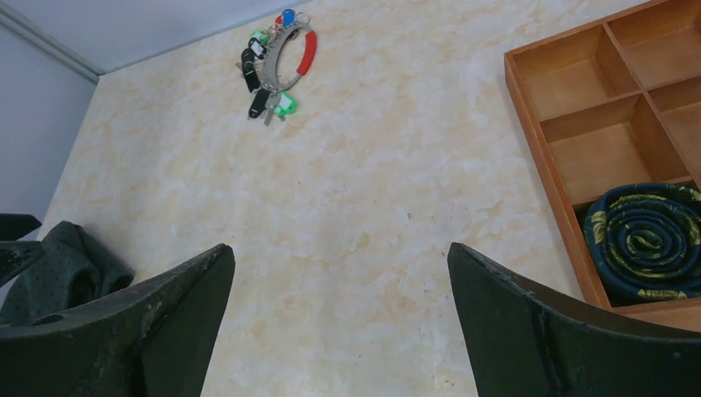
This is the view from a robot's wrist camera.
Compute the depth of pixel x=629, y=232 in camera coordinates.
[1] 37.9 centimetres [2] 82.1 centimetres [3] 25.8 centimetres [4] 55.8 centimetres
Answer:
[3] 25.8 centimetres
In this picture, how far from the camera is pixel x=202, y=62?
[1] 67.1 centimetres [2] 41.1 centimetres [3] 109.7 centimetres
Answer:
[1] 67.1 centimetres
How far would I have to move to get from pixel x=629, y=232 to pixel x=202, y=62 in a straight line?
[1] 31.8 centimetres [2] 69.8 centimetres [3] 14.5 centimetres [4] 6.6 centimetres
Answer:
[2] 69.8 centimetres
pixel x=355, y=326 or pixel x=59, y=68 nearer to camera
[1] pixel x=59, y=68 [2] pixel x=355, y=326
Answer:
[2] pixel x=355, y=326
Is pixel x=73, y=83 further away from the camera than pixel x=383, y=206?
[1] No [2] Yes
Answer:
[2] Yes
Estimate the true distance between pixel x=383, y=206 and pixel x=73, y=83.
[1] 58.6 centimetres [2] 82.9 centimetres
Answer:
[2] 82.9 centimetres
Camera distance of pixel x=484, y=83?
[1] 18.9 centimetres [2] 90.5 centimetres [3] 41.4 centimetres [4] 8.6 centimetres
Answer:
[3] 41.4 centimetres
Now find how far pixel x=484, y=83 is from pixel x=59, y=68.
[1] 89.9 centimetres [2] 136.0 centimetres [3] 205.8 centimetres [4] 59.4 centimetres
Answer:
[1] 89.9 centimetres
